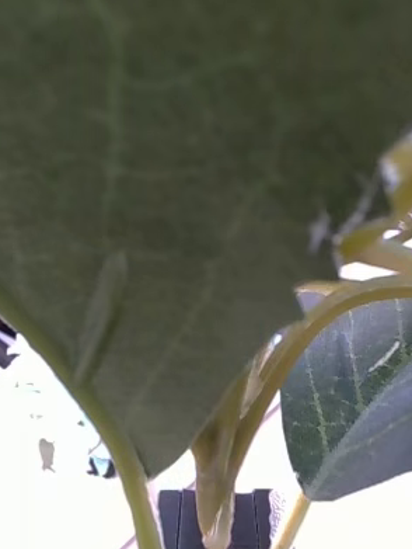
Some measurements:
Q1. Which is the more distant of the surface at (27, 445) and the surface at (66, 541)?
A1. The surface at (27, 445)

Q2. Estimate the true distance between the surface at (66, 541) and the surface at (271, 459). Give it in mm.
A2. Approximately 243 millimeters

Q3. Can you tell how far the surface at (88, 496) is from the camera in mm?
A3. Approximately 628 millimeters

